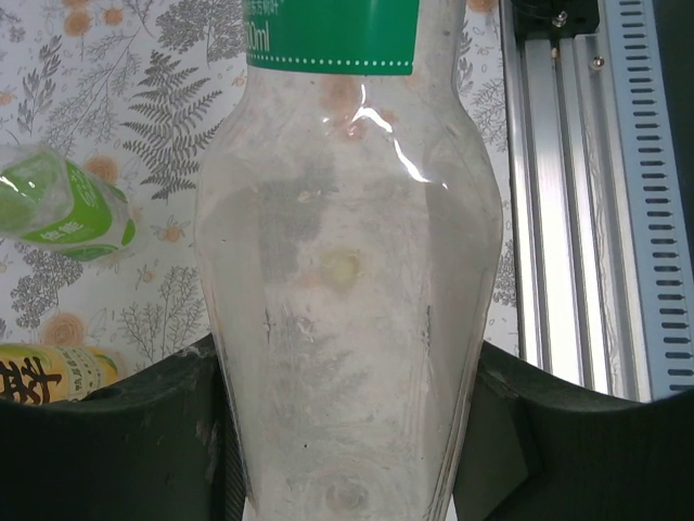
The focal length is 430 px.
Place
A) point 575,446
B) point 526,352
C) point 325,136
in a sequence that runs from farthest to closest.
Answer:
1. point 526,352
2. point 325,136
3. point 575,446

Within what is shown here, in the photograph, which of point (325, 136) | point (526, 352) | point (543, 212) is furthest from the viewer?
point (543, 212)

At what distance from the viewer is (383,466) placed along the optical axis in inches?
3.81

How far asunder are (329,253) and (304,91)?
0.03 m

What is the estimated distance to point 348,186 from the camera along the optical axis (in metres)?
0.07

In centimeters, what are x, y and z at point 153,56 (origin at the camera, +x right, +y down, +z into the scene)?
(-18.7, -20.1, 41.5)

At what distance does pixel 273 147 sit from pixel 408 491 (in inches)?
3.30

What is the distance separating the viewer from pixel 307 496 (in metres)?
0.10

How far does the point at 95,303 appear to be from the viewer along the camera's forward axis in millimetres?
365

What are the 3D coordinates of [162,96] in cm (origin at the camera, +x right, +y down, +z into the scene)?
(-17.3, -15.8, 40.4)

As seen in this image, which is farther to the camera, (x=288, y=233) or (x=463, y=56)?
(x=463, y=56)

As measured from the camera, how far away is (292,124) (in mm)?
75

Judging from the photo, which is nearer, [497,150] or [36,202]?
[36,202]

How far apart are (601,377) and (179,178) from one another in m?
0.38

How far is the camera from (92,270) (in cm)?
37.2

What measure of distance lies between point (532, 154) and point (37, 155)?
1.207 feet

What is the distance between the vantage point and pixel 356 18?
6.7 centimetres

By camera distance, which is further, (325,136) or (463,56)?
(463,56)

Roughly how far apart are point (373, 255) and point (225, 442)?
0.192ft

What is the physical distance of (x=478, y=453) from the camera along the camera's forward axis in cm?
9.0

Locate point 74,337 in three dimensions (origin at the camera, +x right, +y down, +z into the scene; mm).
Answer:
(-230, 65, 361)

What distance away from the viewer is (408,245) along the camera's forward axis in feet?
0.25
